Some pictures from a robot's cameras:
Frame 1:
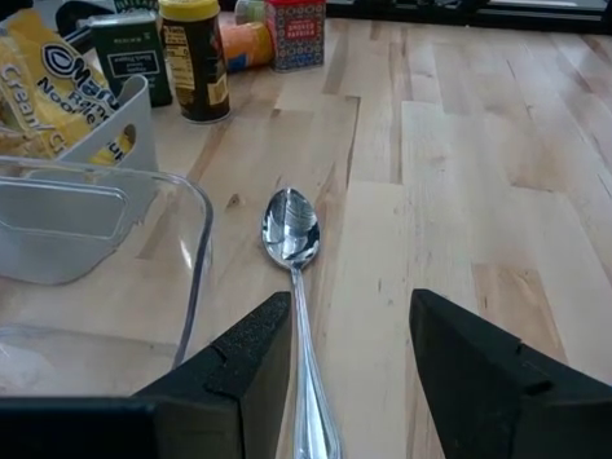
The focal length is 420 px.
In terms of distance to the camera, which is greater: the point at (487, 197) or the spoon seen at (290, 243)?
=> point at (487, 197)
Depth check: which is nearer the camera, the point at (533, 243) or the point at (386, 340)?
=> point at (386, 340)
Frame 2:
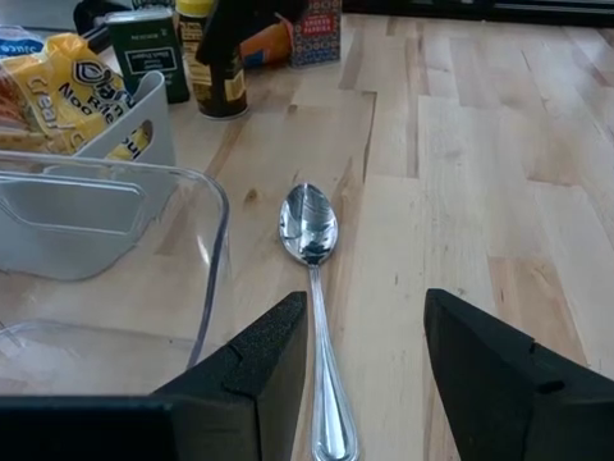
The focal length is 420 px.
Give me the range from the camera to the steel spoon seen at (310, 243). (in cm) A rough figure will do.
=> 26
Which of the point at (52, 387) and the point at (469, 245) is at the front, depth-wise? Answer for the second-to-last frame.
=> point at (52, 387)
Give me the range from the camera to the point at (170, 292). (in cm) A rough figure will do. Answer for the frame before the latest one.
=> 25
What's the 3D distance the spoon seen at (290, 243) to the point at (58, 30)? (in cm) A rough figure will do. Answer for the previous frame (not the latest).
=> 53
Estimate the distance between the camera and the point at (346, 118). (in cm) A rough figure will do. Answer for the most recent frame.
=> 40
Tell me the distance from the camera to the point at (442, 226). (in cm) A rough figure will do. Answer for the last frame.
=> 29
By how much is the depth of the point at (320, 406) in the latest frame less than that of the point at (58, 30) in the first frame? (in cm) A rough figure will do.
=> 38
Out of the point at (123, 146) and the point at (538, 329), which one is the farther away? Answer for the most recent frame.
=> point at (123, 146)
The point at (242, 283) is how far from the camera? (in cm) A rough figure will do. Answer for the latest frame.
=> 26
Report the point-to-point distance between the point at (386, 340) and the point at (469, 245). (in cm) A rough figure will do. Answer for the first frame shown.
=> 10
